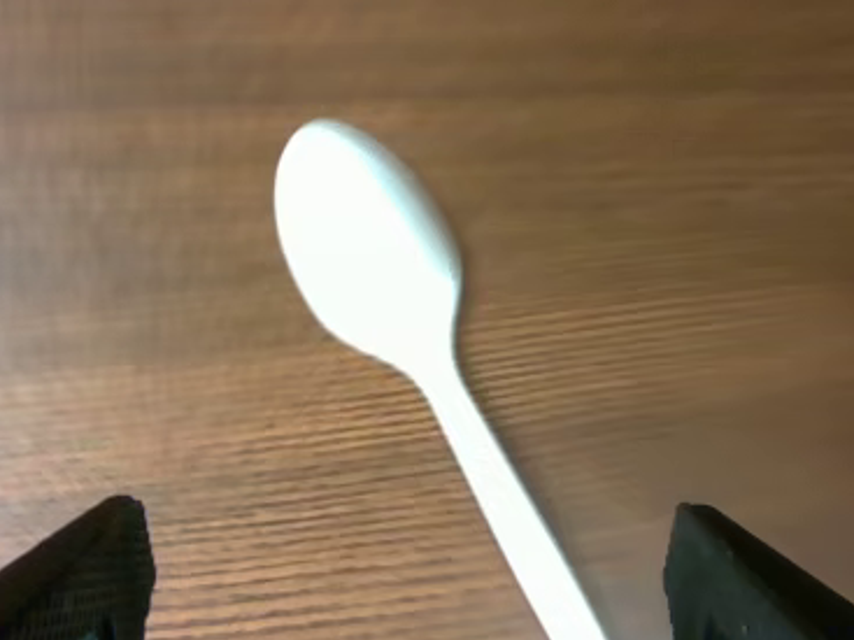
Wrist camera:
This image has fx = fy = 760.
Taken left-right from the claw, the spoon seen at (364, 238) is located 11 mm to the left.
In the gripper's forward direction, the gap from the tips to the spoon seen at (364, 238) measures 100 mm.
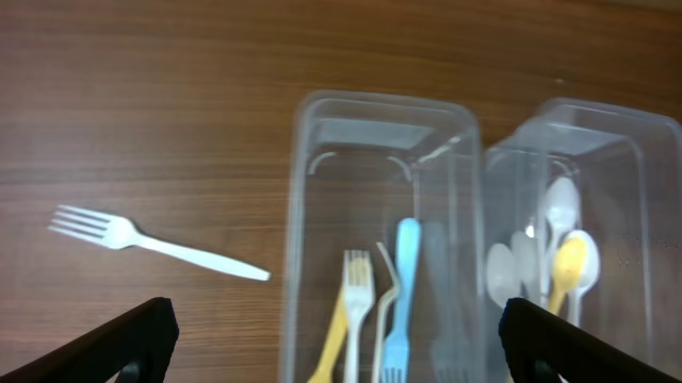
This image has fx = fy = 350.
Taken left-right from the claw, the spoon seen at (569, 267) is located 222 mm to the right.
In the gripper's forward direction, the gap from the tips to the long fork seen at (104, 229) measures 180 mm.
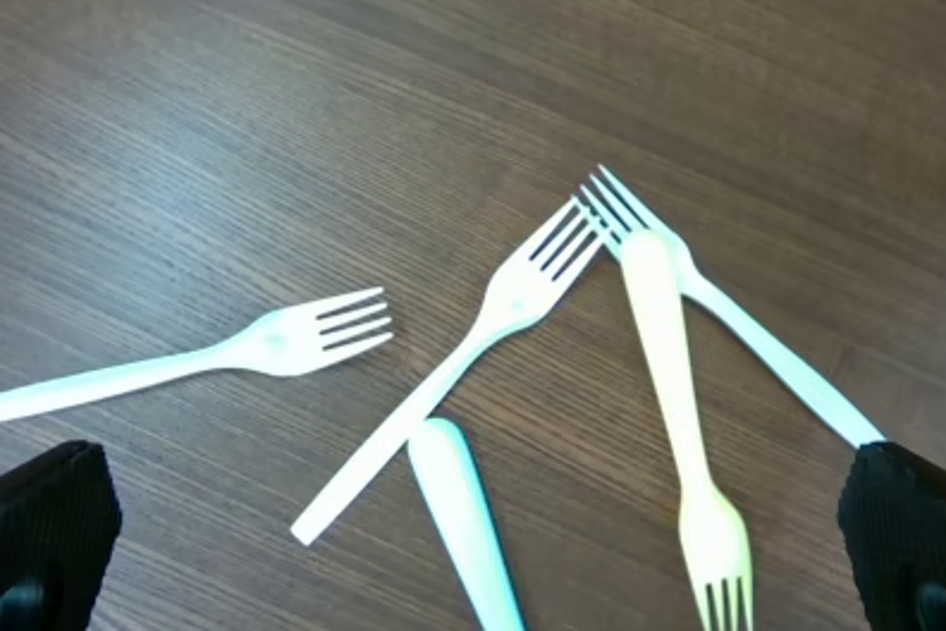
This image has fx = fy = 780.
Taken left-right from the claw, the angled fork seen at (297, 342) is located 75 mm to the left.
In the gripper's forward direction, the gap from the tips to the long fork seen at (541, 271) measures 211 mm.
